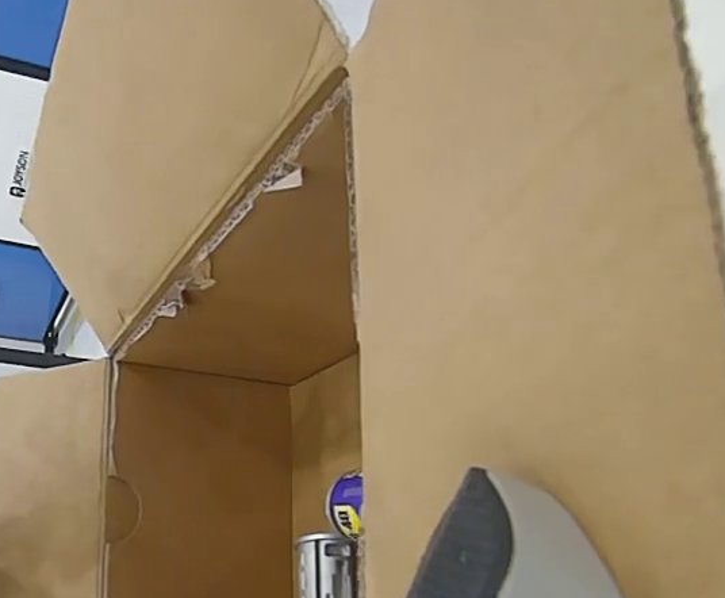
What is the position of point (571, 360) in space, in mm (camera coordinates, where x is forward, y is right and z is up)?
(115, 32, -11)

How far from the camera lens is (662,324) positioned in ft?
0.350

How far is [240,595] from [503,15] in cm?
41.0

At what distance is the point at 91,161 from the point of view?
13.76 inches

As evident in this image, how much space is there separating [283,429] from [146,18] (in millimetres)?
317

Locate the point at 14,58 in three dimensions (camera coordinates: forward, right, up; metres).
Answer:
(2.440, -1.291, 0.929)

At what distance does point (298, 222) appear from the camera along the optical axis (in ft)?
1.009

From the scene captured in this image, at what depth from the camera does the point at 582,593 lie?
0.283 feet

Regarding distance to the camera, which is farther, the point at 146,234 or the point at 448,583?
the point at 146,234

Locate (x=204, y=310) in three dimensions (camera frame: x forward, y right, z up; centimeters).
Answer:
(38.2, -8.9, -0.9)

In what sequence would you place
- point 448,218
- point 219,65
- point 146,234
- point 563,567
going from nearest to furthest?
point 563,567, point 448,218, point 219,65, point 146,234

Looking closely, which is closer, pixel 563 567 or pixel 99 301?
pixel 563 567

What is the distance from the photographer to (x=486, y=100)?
5.95 inches

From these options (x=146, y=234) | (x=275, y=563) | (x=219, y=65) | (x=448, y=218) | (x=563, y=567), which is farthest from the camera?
(x=275, y=563)

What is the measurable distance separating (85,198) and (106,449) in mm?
174

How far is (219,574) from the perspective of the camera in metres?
0.438

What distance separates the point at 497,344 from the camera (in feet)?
0.427

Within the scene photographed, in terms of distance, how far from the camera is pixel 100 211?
1.200 ft

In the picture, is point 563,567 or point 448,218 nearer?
point 563,567

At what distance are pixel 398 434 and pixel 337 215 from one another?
16.5cm

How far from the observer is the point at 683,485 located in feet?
0.315

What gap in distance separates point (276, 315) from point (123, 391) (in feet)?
0.446

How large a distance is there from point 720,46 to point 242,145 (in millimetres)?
194
